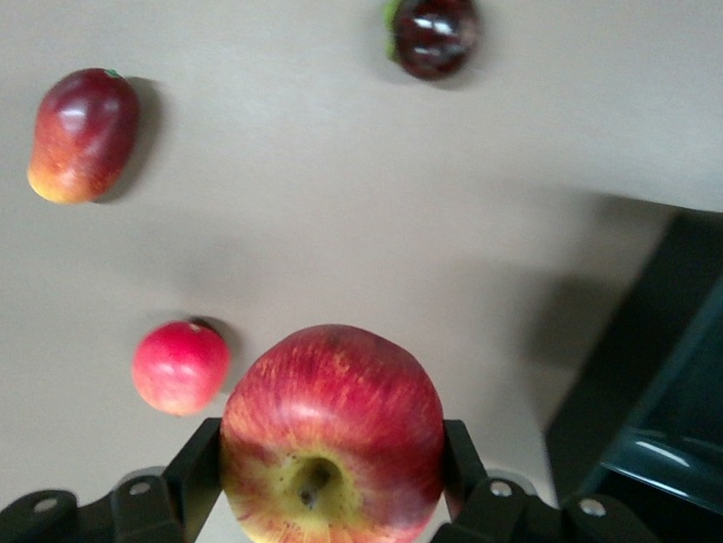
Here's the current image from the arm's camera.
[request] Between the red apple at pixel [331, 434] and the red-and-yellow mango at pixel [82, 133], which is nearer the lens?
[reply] red apple
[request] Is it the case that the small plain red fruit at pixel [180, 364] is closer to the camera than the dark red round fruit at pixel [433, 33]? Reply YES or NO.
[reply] NO.
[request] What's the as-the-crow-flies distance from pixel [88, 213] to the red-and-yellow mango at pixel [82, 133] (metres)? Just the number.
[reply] 0.10
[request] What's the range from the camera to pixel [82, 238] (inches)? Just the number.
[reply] 17
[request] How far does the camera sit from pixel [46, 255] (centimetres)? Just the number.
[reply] 43
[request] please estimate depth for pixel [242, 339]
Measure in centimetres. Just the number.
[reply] 42
